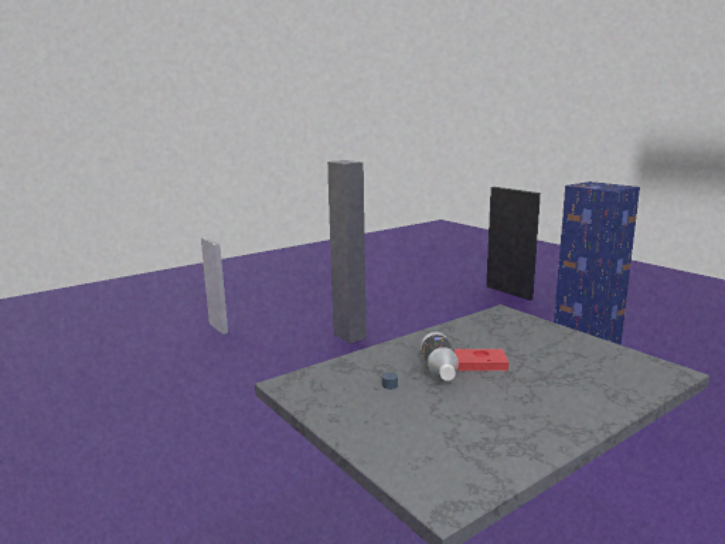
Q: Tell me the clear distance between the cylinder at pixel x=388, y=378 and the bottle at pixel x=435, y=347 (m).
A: 0.069
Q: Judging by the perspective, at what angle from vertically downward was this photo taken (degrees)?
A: 73
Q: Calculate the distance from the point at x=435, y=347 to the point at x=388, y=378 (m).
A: 0.124
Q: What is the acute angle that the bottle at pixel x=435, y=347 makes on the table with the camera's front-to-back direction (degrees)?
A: 3
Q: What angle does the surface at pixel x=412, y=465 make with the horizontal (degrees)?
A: 0
